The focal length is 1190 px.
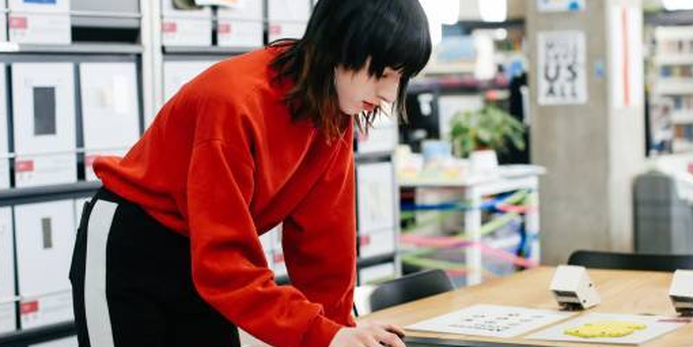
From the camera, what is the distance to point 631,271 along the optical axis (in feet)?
10.8

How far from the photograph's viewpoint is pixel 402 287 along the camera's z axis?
3.04m

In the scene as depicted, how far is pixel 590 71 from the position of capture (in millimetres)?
6967

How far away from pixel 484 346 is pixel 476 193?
14.7ft

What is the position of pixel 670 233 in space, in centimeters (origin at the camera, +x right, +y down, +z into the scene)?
(194, 36, 714)

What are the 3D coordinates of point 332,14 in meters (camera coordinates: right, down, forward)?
(-0.02, -0.27, 2.01)

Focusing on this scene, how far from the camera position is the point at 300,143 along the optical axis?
214cm

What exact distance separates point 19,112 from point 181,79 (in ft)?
1.95

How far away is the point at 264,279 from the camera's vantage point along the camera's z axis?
1970 mm

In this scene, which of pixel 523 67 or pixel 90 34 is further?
pixel 523 67

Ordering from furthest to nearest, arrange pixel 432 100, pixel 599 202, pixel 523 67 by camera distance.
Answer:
pixel 523 67
pixel 432 100
pixel 599 202

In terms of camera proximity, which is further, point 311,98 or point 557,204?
point 557,204

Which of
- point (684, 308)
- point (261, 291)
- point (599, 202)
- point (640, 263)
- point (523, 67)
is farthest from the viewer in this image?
point (523, 67)

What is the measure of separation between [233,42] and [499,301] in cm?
146

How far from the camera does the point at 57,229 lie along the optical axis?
3.34 meters

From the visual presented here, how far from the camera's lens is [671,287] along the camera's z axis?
253cm

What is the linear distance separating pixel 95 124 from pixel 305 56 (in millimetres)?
1521

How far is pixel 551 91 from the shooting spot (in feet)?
23.2

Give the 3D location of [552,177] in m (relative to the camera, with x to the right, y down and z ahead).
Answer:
(1.25, 0.03, 7.24)

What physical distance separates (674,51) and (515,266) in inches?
274

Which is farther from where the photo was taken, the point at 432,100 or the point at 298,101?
the point at 432,100

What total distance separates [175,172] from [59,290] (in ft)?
4.48

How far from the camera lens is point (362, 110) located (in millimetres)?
2136
